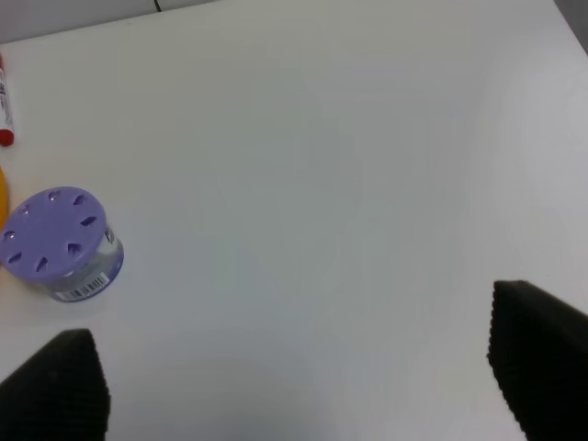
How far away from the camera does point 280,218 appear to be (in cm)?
44.3

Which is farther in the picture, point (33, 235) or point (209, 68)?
point (209, 68)

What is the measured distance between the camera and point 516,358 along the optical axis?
0.357 ft

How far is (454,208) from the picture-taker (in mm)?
430

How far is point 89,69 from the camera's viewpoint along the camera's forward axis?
0.58 m

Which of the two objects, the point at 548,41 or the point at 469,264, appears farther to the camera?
the point at 548,41

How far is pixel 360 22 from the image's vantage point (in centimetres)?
57.4

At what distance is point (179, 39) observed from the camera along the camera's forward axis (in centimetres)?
59.2

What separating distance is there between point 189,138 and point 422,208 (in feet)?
0.72

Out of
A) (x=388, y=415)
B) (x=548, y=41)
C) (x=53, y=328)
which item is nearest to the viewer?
(x=388, y=415)

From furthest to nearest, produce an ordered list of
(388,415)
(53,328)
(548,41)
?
(548,41), (53,328), (388,415)

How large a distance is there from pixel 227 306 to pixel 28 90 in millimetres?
340

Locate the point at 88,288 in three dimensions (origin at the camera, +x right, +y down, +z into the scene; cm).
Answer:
(-14.9, 4.8, 41.0)

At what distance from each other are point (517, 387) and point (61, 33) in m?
0.64

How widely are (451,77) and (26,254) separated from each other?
386mm

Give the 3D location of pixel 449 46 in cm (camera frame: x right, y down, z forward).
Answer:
(15.2, -17.1, 53.7)

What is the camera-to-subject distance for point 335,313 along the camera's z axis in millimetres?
389

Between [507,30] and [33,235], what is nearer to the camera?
[33,235]

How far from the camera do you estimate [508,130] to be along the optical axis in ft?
1.54

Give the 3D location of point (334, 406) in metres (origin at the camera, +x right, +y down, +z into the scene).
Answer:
(0.027, 0.115, 0.352)

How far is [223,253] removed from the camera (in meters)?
0.43

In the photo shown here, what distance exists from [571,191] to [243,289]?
26.1 centimetres

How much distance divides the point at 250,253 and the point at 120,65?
28.0 cm
